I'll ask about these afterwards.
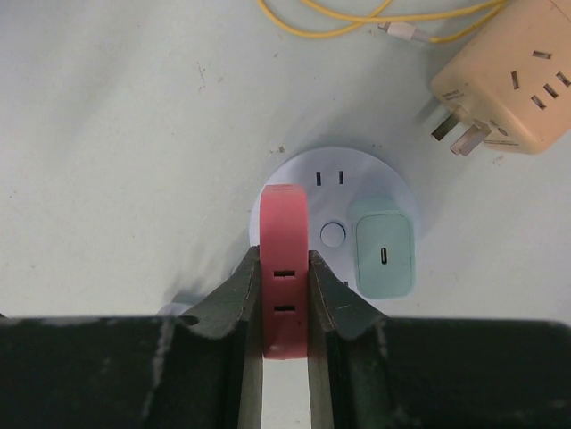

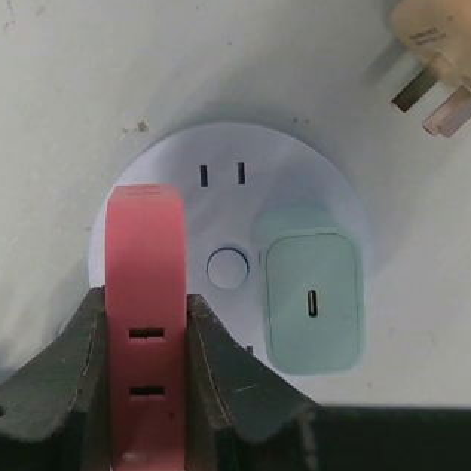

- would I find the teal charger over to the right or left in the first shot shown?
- right
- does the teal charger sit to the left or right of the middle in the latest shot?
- right
